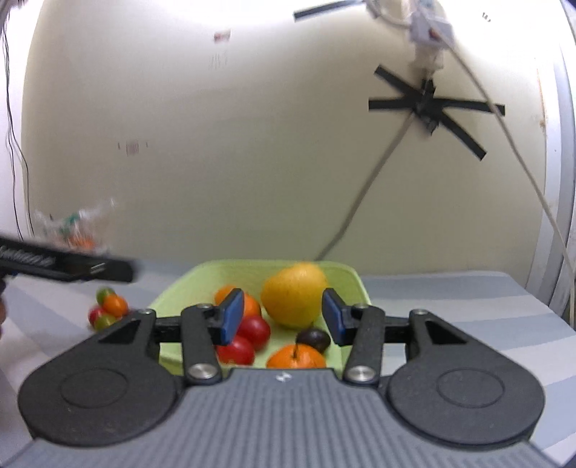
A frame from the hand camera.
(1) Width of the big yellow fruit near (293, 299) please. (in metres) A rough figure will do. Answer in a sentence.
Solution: The big yellow fruit near (293, 299) is approximately 0.07 metres in width.
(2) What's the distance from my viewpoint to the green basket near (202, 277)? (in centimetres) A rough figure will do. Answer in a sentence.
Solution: From where the picture was taken, the green basket near (202, 277) is about 28 centimetres away.
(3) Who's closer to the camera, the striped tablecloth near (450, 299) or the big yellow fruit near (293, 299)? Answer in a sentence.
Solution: Between the big yellow fruit near (293, 299) and the striped tablecloth near (450, 299), the nearer to the camera turns out to be the big yellow fruit.
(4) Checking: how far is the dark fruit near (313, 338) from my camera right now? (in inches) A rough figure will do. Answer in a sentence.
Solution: From where the picture was taken, the dark fruit near (313, 338) is about 8 inches away.
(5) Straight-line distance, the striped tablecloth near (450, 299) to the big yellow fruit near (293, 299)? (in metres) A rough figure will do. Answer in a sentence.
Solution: The vector from the striped tablecloth near (450, 299) to the big yellow fruit near (293, 299) has a length of 0.21 metres.
